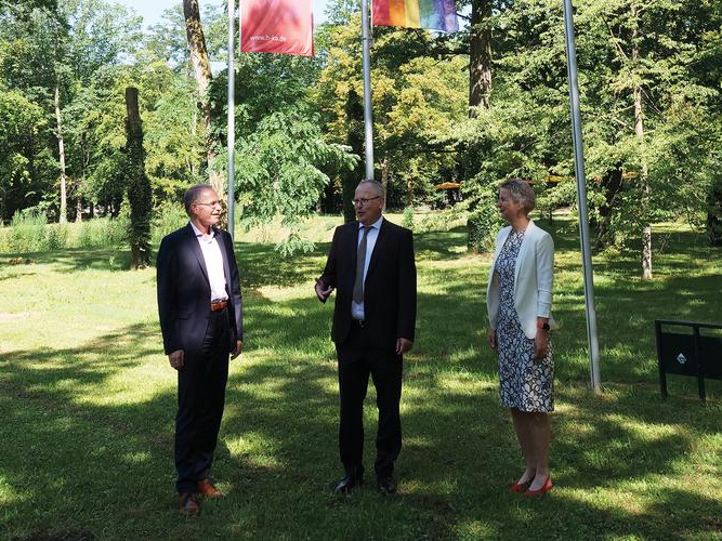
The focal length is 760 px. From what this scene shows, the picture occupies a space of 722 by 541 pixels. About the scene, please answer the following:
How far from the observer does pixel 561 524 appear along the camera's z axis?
4.55 m

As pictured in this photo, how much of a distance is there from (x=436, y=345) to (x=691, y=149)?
8.02 meters

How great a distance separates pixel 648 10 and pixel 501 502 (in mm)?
15397

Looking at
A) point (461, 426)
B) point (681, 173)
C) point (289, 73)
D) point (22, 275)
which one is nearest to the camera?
point (461, 426)

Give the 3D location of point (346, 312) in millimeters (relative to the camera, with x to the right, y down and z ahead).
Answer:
(-94, 280, 5115)

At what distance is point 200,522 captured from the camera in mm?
4802

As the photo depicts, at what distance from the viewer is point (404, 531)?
4.53 m

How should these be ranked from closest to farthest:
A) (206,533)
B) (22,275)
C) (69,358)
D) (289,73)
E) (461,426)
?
(206,533) < (461,426) < (69,358) < (289,73) < (22,275)

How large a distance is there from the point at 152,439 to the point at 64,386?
2761mm

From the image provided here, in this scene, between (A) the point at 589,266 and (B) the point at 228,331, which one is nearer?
(B) the point at 228,331

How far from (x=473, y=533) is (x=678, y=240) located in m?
24.7

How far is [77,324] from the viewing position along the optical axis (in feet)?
45.2

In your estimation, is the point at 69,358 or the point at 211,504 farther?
the point at 69,358

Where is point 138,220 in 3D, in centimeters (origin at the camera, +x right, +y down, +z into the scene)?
(-667, -151, 2302)

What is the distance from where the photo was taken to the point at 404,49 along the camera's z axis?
2465cm

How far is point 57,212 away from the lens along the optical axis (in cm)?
6258

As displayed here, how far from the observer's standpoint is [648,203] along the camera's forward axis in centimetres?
1534

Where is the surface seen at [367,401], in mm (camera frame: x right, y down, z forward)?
(67, 1337, 7740)

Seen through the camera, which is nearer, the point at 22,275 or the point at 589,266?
the point at 589,266

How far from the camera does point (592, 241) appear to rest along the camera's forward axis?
2641 centimetres

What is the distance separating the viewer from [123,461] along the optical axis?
5995mm

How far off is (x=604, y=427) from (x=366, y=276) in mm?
2887

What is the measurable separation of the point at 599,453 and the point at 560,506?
118 centimetres
